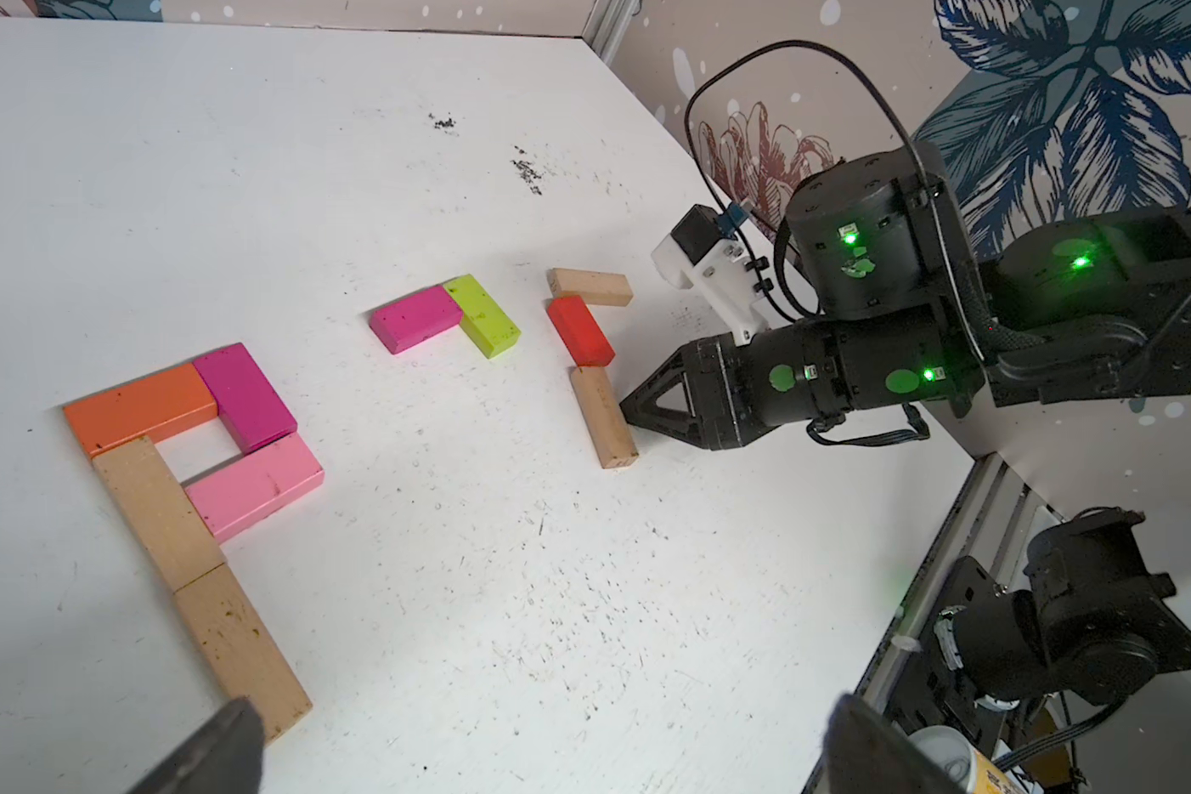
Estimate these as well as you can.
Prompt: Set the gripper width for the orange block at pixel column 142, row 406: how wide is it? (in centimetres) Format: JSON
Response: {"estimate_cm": 3.2}

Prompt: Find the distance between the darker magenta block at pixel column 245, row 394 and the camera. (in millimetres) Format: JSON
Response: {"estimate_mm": 317}

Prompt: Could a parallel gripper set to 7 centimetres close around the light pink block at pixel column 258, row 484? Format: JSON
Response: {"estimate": true}

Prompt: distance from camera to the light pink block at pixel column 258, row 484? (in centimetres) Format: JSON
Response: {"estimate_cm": 29.4}

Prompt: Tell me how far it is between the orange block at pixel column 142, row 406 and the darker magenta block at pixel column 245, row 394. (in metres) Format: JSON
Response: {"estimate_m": 0.048}

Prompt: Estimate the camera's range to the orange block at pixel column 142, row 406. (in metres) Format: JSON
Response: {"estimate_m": 0.292}

